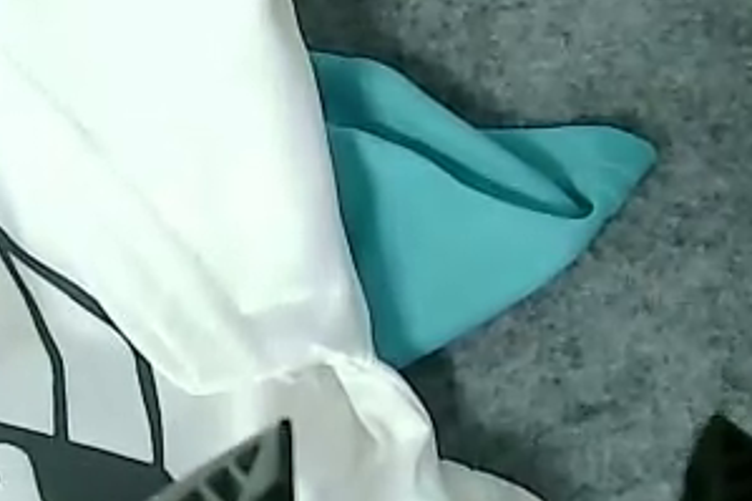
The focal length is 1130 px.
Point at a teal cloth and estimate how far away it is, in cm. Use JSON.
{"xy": [466, 217], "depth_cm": 26.6}
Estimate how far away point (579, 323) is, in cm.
27.6
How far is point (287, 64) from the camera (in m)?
0.251
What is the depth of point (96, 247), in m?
0.262
